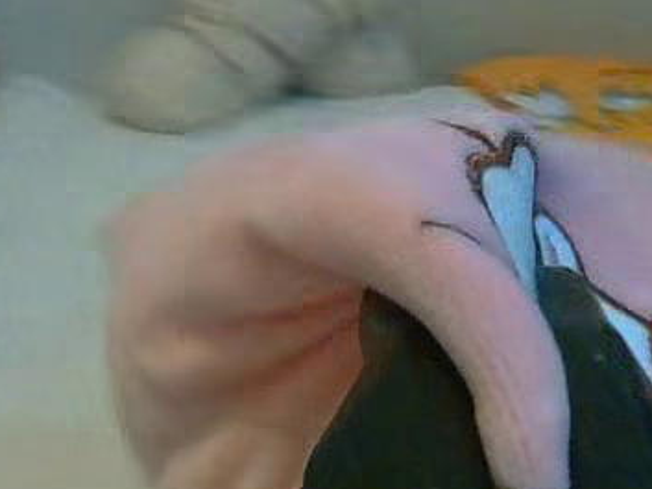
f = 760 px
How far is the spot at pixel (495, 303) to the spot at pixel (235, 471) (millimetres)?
90 millimetres.

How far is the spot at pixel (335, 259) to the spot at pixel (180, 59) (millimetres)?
961 millimetres.

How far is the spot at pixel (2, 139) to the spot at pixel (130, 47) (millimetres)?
194 millimetres.

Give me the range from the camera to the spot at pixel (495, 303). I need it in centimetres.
6.5 centimetres.

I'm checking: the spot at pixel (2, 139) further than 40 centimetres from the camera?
Yes.

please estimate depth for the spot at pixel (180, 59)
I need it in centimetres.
99.3 centimetres.

